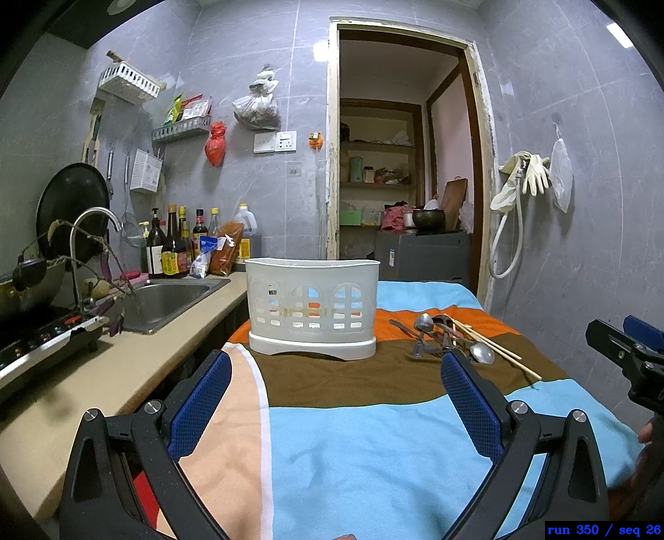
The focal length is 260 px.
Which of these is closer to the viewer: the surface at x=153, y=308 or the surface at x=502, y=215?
surface at x=153, y=308

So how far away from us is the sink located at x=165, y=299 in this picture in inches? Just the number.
28.7

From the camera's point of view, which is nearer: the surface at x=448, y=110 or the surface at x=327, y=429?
surface at x=327, y=429

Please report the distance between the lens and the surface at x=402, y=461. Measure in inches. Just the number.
6.3

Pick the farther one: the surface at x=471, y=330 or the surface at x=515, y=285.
surface at x=515, y=285

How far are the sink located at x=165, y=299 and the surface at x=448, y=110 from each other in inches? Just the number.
83.0

